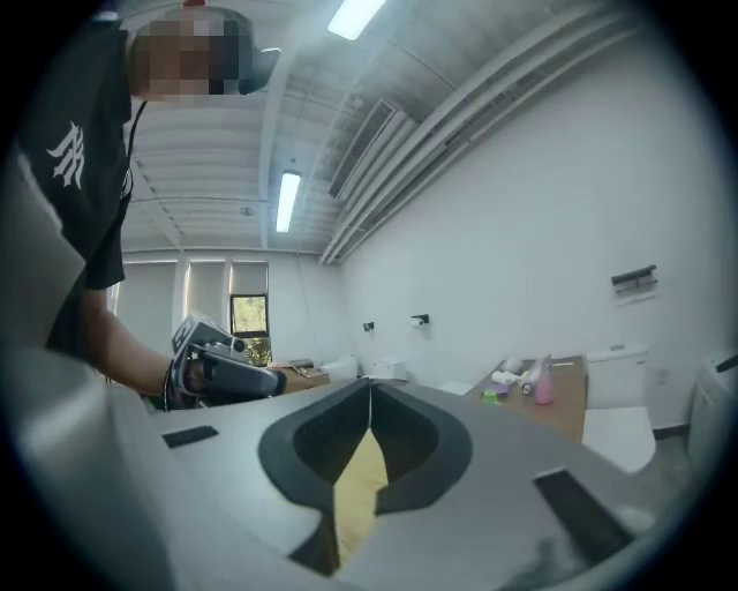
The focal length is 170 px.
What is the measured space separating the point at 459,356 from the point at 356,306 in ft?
5.850

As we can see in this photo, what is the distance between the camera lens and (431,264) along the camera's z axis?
61.44 inches

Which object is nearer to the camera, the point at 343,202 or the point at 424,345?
the point at 424,345

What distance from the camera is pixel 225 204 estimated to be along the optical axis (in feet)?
5.391

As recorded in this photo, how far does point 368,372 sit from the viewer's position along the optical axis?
258.1 centimetres

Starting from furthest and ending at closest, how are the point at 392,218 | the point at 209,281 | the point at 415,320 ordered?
the point at 209,281
the point at 392,218
the point at 415,320

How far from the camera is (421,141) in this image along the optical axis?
1112 mm

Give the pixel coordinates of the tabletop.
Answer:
(360, 485)

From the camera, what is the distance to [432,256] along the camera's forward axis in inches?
60.82

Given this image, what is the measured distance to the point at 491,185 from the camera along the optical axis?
1018 mm

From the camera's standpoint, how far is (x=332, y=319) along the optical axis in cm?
313.4

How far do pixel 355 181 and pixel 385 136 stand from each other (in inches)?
21.88

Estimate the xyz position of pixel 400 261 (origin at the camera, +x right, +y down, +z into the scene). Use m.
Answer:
(0.314, -0.382, 1.911)

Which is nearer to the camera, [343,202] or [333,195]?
[333,195]

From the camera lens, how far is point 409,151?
3.688ft

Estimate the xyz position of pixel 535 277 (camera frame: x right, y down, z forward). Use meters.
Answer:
(1.013, -0.113, 0.854)

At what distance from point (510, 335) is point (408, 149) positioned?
1.550 metres

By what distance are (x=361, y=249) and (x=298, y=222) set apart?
104.1cm
